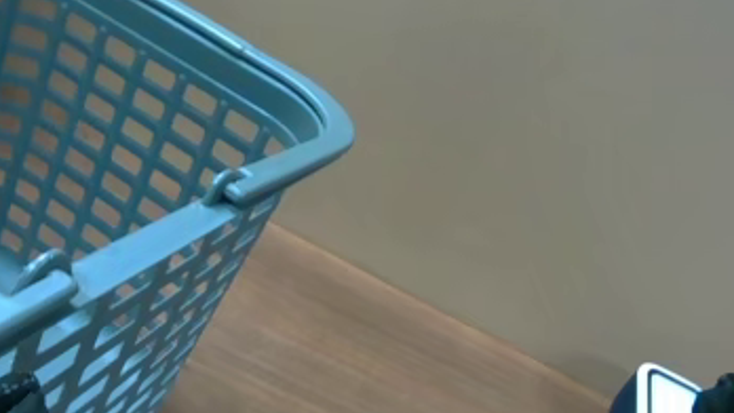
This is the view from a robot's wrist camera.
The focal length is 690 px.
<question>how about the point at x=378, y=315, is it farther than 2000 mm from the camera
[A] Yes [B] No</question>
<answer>[B]</answer>
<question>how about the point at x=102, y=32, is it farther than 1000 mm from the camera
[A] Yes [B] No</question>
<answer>[B]</answer>
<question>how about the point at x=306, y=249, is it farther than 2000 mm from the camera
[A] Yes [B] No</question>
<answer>[B]</answer>
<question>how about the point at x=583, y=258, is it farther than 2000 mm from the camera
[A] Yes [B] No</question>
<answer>[B]</answer>
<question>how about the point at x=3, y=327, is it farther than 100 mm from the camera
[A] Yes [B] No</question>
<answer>[A]</answer>
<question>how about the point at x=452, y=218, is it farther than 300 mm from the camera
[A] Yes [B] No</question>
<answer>[A]</answer>
